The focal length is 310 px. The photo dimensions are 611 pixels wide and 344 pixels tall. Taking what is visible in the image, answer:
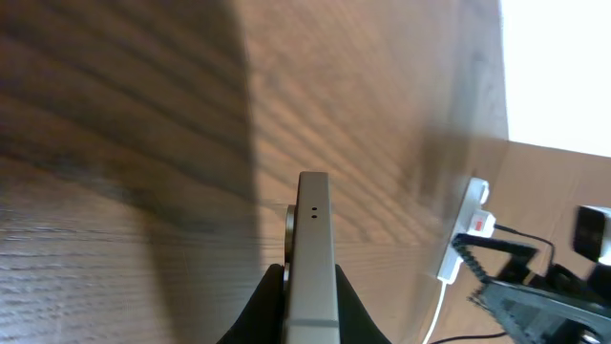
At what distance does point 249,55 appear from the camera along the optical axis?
12.8 cm

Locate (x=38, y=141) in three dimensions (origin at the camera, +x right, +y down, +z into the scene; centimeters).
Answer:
(-7.3, -0.8, 8.3)

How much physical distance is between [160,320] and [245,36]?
0.122m

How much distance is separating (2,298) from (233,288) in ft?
0.292

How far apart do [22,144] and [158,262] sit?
60mm

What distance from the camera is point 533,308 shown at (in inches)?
8.46

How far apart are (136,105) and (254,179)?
63mm

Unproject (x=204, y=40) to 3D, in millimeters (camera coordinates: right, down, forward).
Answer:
(-37, -48, 111)

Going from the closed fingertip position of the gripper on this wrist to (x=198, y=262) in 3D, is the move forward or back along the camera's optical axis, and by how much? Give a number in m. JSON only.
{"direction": "forward", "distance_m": 0.040}

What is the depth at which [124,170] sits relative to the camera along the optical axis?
10.1 cm

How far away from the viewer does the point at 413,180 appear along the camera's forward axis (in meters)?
0.336

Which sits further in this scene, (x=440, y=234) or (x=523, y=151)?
(x=523, y=151)

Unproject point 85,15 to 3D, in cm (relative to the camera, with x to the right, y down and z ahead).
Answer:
(-6.1, -4.3, 8.3)

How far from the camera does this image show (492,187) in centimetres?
92.5

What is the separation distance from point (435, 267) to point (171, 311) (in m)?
0.530

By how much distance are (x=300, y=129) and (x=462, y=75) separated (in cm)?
30.6

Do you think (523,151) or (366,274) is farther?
(523,151)

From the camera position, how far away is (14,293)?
8.7 centimetres

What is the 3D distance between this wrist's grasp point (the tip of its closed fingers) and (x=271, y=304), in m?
0.027

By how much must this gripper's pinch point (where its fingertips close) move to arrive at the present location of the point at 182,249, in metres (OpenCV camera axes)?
(-0.051, -0.002, 0.032)

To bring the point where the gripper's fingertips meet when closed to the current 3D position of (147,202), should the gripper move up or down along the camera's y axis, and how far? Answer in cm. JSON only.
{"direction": "up", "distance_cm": 2.3}

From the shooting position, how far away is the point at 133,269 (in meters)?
0.113

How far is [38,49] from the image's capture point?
0.078m

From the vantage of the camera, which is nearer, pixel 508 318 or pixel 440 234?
pixel 508 318

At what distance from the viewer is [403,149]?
11.35 inches

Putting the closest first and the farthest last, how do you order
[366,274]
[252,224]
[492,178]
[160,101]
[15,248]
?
[15,248] → [160,101] → [252,224] → [366,274] → [492,178]

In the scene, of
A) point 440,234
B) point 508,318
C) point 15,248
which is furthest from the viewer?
point 440,234
